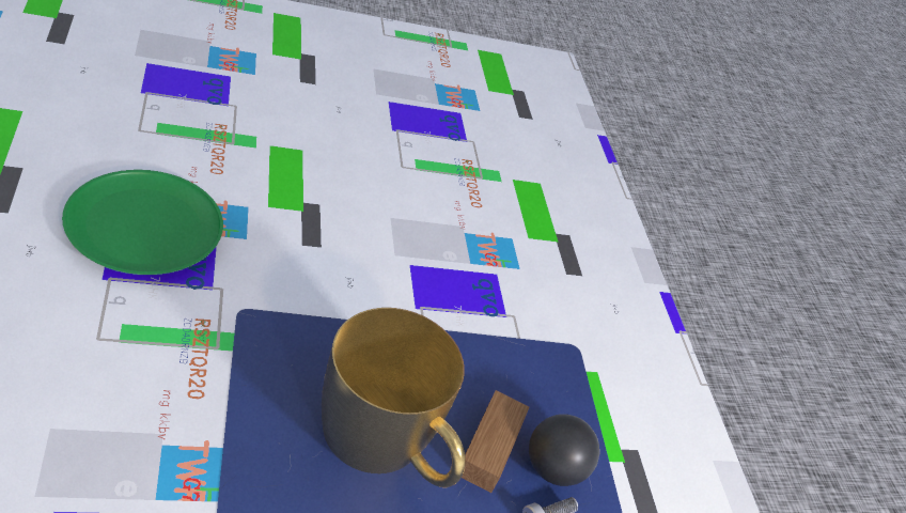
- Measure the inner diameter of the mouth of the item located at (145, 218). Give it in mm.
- 130 mm.
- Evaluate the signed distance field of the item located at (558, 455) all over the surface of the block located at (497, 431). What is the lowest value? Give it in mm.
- 10 mm.
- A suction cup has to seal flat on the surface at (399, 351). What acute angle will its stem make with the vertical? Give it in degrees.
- 86°.
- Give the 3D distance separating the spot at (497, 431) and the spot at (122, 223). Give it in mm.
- 380 mm.
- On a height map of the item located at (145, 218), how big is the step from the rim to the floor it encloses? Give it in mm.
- 8 mm.
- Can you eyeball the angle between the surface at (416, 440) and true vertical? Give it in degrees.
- 4°.
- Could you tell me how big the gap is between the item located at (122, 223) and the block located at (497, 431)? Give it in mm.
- 279 mm.
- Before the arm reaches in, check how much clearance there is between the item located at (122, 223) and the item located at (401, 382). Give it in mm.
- 171 mm.
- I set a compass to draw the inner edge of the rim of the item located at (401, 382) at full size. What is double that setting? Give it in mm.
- 97 mm.
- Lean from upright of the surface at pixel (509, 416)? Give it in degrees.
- 90°.
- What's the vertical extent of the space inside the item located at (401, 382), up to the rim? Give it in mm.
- 86 mm.
